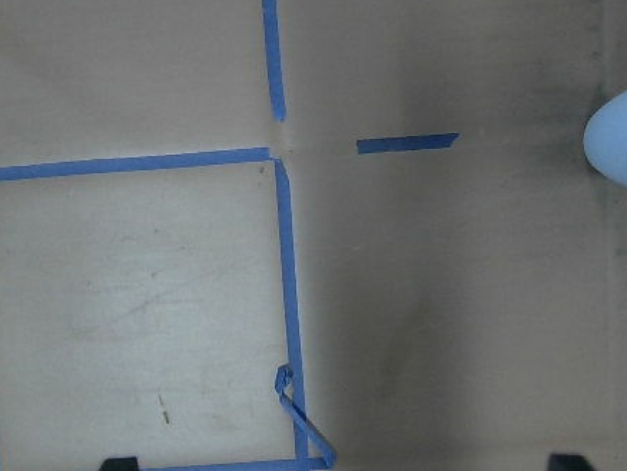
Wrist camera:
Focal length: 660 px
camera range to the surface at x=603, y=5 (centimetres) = 47.1
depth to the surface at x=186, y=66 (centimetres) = 47.4
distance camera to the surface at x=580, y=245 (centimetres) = 49.3
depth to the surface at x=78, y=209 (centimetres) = 48.7
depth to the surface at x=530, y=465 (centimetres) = 51.6
